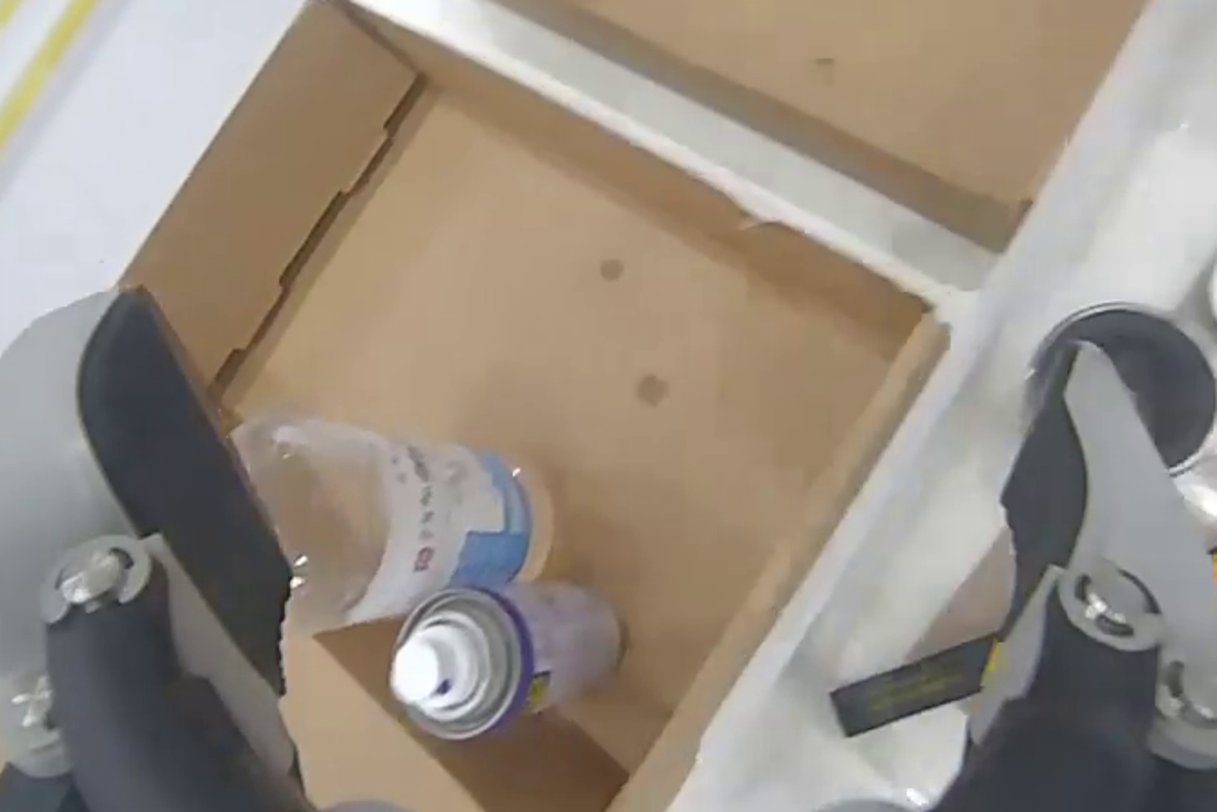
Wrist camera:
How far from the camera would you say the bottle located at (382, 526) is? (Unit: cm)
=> 26
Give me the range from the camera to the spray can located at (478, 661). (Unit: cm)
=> 26
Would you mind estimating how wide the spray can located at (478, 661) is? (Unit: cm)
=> 4
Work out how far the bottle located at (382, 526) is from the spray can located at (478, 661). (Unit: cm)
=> 5
